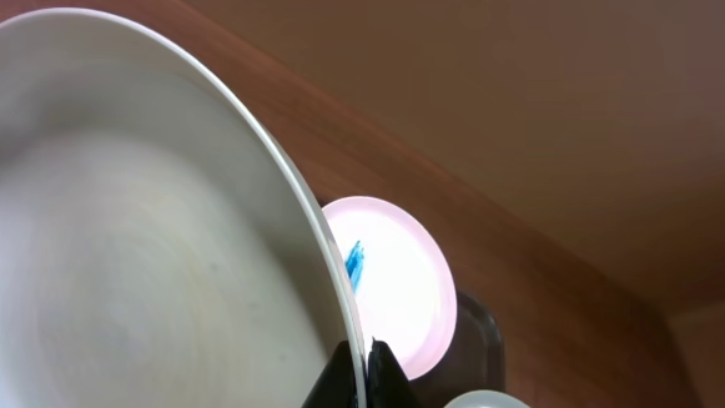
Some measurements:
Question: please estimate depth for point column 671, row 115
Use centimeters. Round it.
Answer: I'd estimate 52 cm.

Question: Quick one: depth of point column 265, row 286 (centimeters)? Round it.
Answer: It's 11 cm away.

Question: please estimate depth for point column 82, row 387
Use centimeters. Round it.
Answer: About 14 cm from the camera.

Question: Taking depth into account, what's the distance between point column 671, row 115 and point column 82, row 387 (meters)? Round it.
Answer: Straight line: 0.65 m.

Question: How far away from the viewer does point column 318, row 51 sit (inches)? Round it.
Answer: That's 21 in.

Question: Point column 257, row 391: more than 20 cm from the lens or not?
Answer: No

